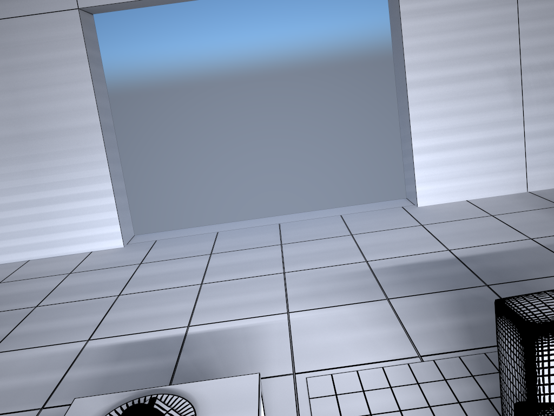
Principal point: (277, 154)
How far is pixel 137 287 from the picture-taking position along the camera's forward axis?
139 inches

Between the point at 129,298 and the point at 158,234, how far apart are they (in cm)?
150

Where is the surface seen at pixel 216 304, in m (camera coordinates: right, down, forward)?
(-0.40, 0.97, 3.10)

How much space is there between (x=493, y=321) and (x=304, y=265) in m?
1.41

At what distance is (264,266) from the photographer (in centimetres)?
362

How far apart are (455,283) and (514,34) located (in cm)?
258

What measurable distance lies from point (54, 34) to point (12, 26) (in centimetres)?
38

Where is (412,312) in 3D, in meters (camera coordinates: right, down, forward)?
(0.76, 0.88, 2.67)

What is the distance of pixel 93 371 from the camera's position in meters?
2.52

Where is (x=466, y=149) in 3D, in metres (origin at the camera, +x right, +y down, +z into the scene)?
(1.78, -0.05, 4.50)

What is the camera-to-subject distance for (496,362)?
2.14 m

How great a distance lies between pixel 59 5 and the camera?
4209 millimetres

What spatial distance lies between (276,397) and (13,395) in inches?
53.5

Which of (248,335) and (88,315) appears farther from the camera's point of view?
(88,315)

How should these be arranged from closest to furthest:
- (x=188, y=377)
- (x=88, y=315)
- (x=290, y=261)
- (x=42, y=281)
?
(x=188, y=377) → (x=88, y=315) → (x=290, y=261) → (x=42, y=281)

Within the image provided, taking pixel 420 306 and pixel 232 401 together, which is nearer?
pixel 232 401

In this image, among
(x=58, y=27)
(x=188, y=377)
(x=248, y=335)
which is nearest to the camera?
(x=188, y=377)

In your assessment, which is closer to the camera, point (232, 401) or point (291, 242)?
point (232, 401)

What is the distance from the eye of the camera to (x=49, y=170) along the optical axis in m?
4.43

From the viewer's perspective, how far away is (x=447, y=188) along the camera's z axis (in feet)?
14.9

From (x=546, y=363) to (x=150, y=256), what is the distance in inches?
133

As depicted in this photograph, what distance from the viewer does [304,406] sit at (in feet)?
6.66

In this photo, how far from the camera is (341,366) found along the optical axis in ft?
7.44
